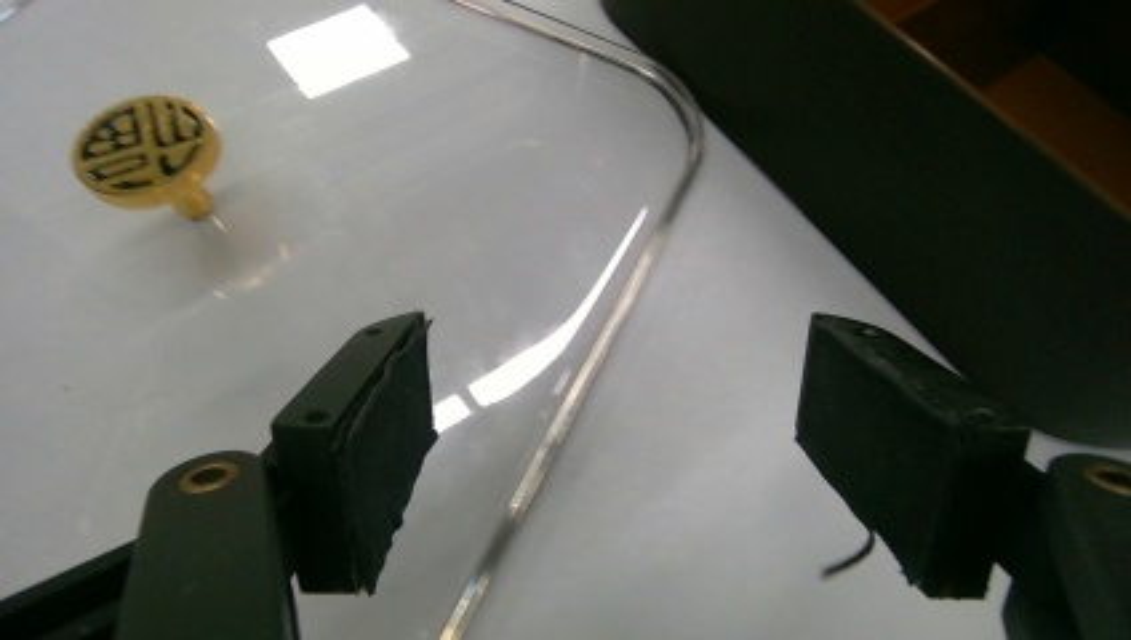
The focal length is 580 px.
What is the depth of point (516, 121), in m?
0.200
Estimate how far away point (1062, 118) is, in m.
0.208
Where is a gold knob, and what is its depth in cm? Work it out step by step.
Pixel: (145, 148)
Edges: (78, 140), (218, 164)
Apparent size = √((218 − 78)² + (164 − 140)²) = 142 px
True size ≈ 3.4 cm
Depth = focal length × true size / apparent size = 580 × 3.4 / 142 = 13.9 cm
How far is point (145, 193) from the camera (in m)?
0.138
